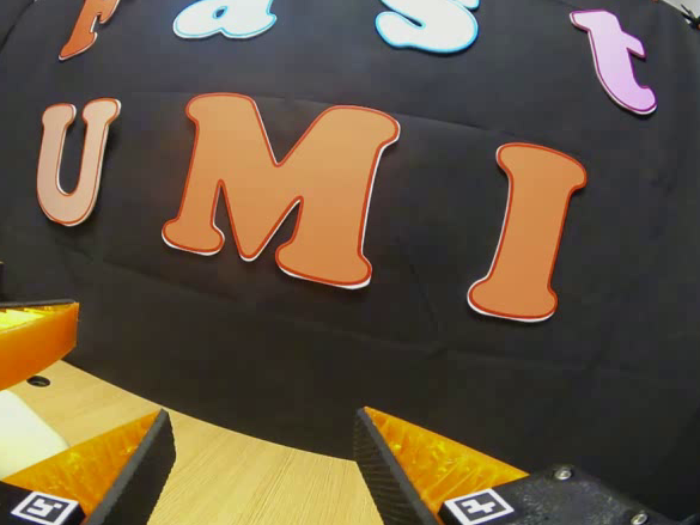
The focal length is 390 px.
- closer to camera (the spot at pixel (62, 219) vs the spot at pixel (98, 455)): the spot at pixel (98, 455)
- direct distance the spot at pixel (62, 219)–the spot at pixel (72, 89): 342 millimeters
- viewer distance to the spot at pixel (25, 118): 612 millimeters
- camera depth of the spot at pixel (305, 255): 559 millimeters
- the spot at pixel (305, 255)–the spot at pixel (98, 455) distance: 476 millimeters
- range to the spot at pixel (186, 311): 600 millimeters
